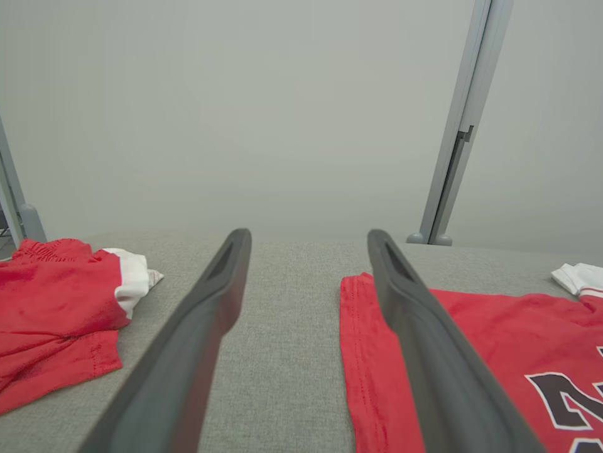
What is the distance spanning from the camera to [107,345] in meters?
0.240

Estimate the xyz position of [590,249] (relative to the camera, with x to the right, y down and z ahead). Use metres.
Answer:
(0.735, 0.060, 0.724)

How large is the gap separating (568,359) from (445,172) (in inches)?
19.75

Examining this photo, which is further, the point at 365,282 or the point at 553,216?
the point at 553,216

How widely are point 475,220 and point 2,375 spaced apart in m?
0.814

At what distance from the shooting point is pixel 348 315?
0.940 feet

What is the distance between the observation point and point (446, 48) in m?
0.558

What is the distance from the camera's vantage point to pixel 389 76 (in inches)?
23.17

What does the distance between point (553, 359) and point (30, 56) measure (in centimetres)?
96.1

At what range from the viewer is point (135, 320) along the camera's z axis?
0.927 feet

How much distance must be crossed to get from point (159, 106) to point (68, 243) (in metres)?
0.386

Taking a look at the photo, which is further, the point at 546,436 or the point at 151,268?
the point at 151,268

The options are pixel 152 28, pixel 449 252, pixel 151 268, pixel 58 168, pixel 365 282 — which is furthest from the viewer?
pixel 58 168

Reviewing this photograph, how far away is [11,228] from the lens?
840 mm

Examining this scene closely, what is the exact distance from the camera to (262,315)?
0.291 m

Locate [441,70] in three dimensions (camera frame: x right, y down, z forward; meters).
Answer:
(0.274, -0.306, 0.575)

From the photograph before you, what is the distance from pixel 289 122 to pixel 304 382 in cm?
53.2

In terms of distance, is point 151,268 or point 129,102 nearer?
point 151,268

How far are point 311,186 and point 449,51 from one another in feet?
1.266

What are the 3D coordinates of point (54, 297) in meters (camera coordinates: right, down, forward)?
(-0.205, 0.059, 0.261)

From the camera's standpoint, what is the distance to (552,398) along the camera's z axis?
0.693 feet

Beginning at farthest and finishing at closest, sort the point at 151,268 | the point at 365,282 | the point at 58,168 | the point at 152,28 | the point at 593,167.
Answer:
the point at 58,168 → the point at 593,167 → the point at 152,28 → the point at 151,268 → the point at 365,282

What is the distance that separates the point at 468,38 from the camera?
1.795 ft
